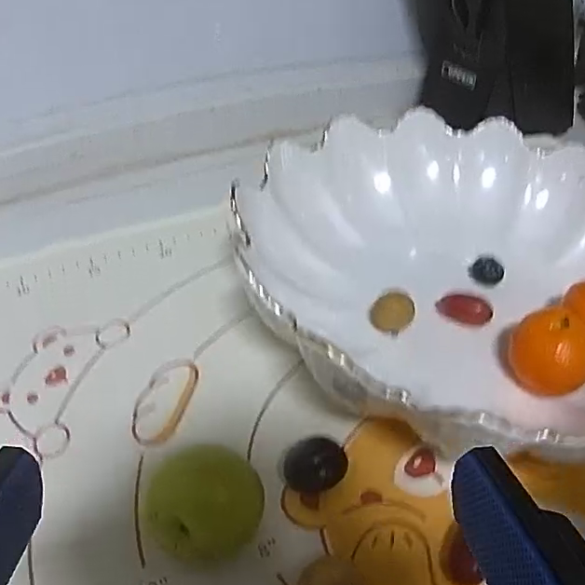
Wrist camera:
Query: In actual dimensions, is the green fruit at (203, 503) or the dark grape shorter in length? Return JSON.
Result: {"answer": "dark grape"}
Query: Quick one: is the white scalloped bowl at (450, 196) closer to the lens than the dark grape, or farther? Return JSON.
Result: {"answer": "farther"}
Query: For the dark grape to end up at the white scalloped bowl at (450, 196), does it shift right or left? Return JSON.
Result: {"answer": "right"}
